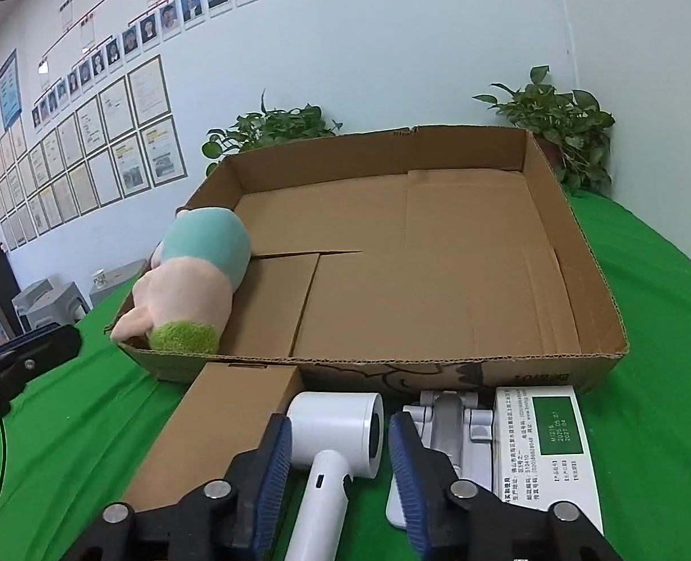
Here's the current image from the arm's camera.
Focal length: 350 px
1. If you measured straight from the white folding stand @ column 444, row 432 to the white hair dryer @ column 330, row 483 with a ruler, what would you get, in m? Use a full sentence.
Between the white folding stand @ column 444, row 432 and the white hair dryer @ column 330, row 483, the distance is 0.08 m.
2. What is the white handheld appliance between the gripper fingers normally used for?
Drying hair
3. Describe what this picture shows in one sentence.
A robot gripper faces a table with a green cover, where a plush toy lies in an open cardboard box and several items, including a white hair dryer, sit in front of it.
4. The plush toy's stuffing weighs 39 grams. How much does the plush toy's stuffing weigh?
The plush toy's stuffing weighs 39 grams.
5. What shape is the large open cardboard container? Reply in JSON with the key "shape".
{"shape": "rectangular"}
